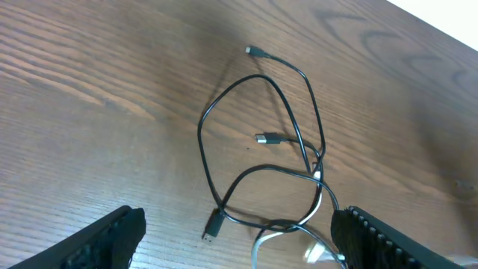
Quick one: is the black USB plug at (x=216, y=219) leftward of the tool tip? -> Yes
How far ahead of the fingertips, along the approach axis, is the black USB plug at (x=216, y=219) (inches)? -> Only counting the approach direction, the black USB plug at (x=216, y=219) is forward of the fingertip plane by 6.2 in.
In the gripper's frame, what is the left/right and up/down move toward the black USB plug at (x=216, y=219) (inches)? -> To center the black USB plug at (x=216, y=219) on the tool axis, the gripper moves 1.2 in left and 6.3 in down.
